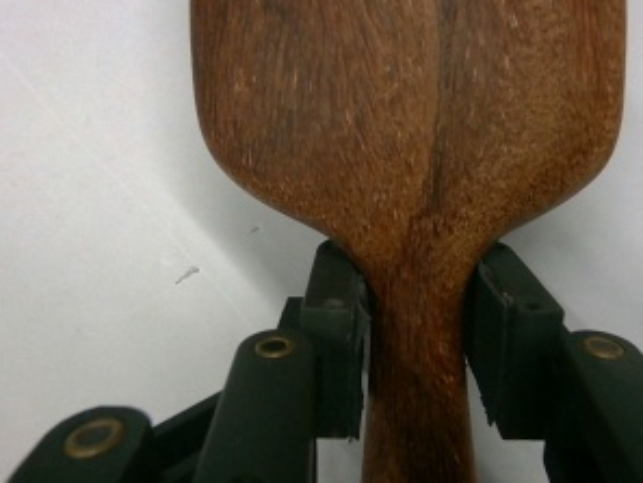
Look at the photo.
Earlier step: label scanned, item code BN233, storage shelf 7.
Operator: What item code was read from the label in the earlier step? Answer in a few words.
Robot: BN233
Operator: What's the depth to the spot at (410,148)? Measure in millimetres.
Robot: ~68 millimetres
Operator: What's the depth of pixel (124,356) in this frame? Measure in millimetres.
Robot: ~112 millimetres
Operator: What depth does the camera see pixel (479,200) at? Measure in millimetres.
Robot: ~68 millimetres
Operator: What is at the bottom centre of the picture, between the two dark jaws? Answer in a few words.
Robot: A brown wooden handle
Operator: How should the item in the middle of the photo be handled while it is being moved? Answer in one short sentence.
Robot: Keep a firm grip on its narrow neck so the wide, flat end doesn't twist or tip.
Operator: Estimate the camera's range to pixel (185,308). Measure in millimetres.
Robot: ~113 millimetres
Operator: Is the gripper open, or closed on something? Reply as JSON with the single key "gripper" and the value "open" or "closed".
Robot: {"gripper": "closed"}
